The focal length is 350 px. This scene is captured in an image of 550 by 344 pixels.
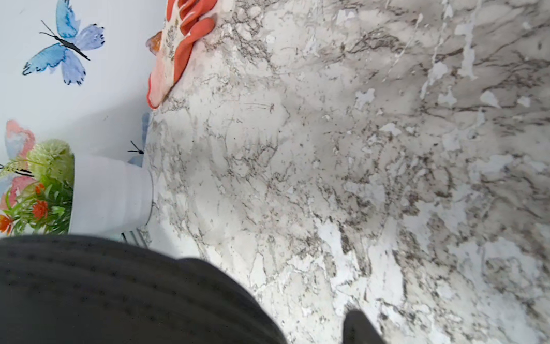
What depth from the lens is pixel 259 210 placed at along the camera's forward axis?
1.021ft

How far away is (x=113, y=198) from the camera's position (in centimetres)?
51.4

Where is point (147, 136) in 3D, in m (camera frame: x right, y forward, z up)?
(-0.230, 0.607, 0.060)

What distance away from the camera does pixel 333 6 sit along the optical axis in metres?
0.245

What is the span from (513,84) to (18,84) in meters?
0.654

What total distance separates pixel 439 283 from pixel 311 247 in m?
0.093

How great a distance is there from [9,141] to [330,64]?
0.569 meters

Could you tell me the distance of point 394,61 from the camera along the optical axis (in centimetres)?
20.4

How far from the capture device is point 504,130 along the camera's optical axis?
158 mm

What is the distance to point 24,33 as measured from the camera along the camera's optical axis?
0.520 meters

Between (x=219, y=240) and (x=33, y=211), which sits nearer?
(x=219, y=240)

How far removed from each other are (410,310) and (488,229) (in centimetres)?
5.8

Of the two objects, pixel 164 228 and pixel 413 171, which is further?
pixel 164 228

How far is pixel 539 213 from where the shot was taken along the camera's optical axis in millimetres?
148

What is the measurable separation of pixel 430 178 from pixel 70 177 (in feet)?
1.638

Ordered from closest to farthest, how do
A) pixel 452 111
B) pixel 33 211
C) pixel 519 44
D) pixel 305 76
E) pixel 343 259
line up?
pixel 519 44
pixel 452 111
pixel 343 259
pixel 305 76
pixel 33 211

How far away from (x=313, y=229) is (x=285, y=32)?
155 millimetres

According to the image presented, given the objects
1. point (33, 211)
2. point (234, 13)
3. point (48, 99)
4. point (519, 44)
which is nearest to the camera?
point (519, 44)

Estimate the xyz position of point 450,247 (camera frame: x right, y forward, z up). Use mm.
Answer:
(84, 177, -33)

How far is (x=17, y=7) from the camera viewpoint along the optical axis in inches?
19.92

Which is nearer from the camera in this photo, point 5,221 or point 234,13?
point 234,13

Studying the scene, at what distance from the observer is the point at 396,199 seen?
0.663 ft

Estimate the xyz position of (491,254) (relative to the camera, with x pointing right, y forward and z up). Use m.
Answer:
(0.095, 0.163, -0.033)
